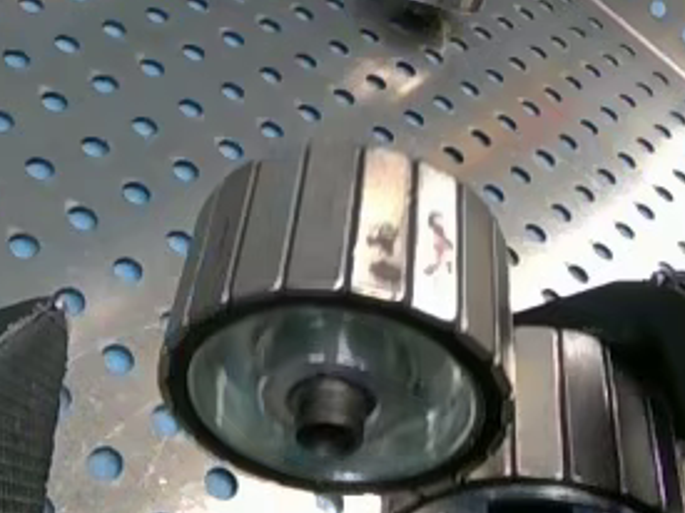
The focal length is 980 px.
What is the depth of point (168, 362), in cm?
9.5
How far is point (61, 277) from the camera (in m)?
0.20
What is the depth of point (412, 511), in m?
0.11
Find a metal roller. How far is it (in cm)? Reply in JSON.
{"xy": [340, 357], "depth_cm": 9.2}
